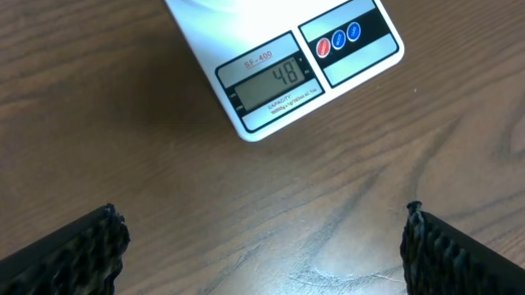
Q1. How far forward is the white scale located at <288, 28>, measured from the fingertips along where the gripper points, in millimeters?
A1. Estimated 185 millimeters.

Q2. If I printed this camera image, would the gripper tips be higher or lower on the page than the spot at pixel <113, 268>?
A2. The gripper tips are higher in the camera image.

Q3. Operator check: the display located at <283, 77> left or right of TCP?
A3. My answer: right.

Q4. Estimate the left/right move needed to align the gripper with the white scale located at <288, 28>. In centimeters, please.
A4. Looks like 1.7 centimeters right.

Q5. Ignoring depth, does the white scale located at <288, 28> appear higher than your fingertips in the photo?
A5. Yes.

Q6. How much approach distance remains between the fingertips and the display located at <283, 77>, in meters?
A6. 0.165 meters from the fingertips.

